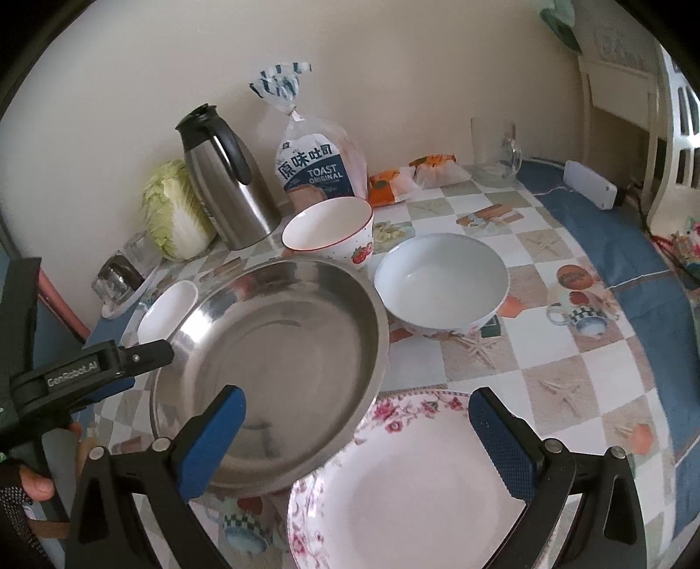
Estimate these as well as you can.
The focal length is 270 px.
I'd like to know which is nearer the camera: point (462,356) or point (252,230). Tell me briefly.
Between point (252,230) and point (462,356), the nearer to the camera turns out to be point (462,356).
depth of the wide steel basin @ (280,363)
Tell me briefly.
The wide steel basin @ (280,363) lies at roughly 9in from the camera.
How much farther away does point (200,182) sit than point (370,213)? Tell me briefly.
Compared with point (370,213), point (200,182) is farther from the lens by 3in.
How far off is the small tray @ (134,297) from whoever took this picture? Tell me briefly.
In this image, the depth of the small tray @ (134,297) is roughly 19in.
Range to the floral-rimmed white plate @ (407,490)? Tell me briefly.
The z-distance from the camera to the floral-rimmed white plate @ (407,490) is 6in.
Camera distance of point (448,501)? Tell me briefly.
Point (448,501) is at a depth of 6in.
So how far is point (200,182) from the small tray @ (134,297)? Tell me briefly.
The segment joining point (200,182) and the small tray @ (134,297) has a length of 13in.
Can you see whether point (211,114) or point (548,160) is farther from the camera? Tell me briefly.
Of point (211,114) and point (548,160), the one with the larger depth is point (548,160).
